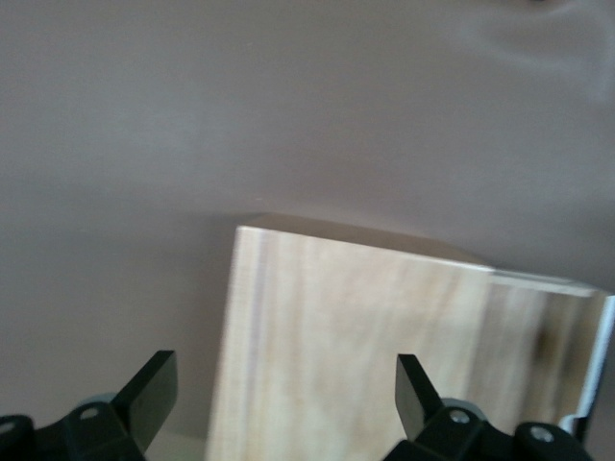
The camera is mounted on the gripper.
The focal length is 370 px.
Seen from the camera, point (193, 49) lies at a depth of 56.8 centimetres.
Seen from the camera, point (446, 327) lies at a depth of 37.9 centimetres.
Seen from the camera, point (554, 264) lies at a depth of 57.2 centimetres.
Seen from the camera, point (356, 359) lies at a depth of 38.8 centimetres.
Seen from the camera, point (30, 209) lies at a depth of 61.4 centimetres.
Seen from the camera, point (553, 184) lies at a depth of 55.9 centimetres.
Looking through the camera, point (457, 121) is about 55.7 centimetres away.
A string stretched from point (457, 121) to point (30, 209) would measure 70.2 centimetres.
